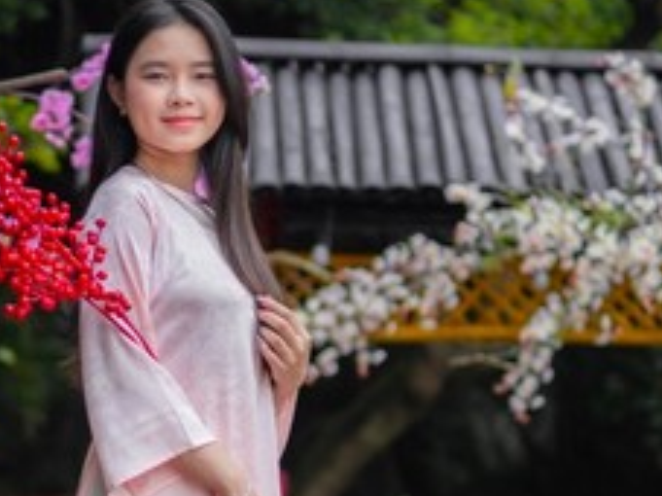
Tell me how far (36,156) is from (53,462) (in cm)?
610

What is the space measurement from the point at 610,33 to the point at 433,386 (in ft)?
6.68

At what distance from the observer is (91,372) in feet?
12.4

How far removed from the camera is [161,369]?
12.3ft

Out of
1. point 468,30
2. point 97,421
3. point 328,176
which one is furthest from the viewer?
point 468,30

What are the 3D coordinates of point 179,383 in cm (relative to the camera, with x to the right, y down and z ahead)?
(-22, 20, 382)

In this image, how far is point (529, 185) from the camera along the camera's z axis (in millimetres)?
7944

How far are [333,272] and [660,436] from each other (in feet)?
22.7

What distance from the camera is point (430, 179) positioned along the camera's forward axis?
303 inches

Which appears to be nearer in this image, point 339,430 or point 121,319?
point 121,319

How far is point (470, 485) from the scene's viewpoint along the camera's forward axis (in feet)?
52.1

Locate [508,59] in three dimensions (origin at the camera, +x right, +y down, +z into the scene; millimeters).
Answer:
(550, -582, 8154)

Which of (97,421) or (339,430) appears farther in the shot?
(339,430)

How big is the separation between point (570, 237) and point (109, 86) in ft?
12.6

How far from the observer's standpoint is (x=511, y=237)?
8.06 m

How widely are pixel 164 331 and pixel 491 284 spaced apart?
4.49 m

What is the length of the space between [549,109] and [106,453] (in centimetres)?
435

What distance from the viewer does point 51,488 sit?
15.8 metres

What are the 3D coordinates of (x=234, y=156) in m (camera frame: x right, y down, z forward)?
(-0.15, -0.14, 4.02)

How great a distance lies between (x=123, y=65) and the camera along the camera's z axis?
398 centimetres

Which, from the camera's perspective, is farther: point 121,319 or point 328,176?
point 328,176

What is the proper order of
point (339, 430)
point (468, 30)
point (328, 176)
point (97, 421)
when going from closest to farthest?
point (97, 421)
point (328, 176)
point (468, 30)
point (339, 430)

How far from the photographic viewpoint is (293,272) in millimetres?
8373
